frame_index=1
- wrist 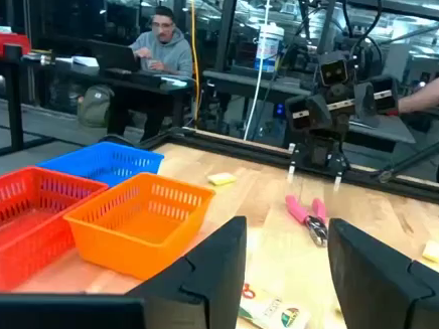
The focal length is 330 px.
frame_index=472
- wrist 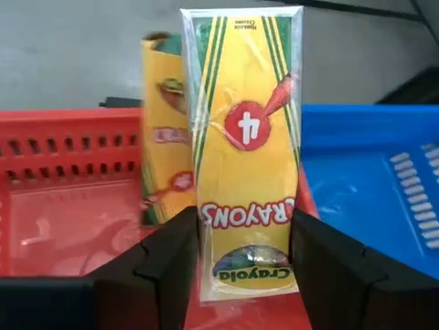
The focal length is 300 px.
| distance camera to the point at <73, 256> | 15 centimetres |
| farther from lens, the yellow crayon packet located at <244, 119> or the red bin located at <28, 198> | the red bin |
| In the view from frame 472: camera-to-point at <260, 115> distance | 10 centimetres |
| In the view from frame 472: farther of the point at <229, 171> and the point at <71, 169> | the point at <71, 169> |
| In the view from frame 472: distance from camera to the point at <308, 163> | 22 centimetres |
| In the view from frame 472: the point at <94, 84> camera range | 108 centimetres |
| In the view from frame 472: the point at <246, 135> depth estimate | 10 centimetres |
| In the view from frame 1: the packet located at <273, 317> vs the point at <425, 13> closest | the packet located at <273, 317> |
